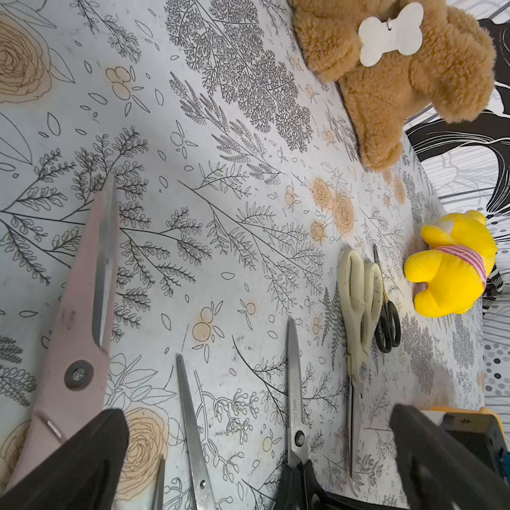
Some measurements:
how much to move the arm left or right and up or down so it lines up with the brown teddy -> right 17.7 cm; up 10.8 cm
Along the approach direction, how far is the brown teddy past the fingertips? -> 24.4 cm
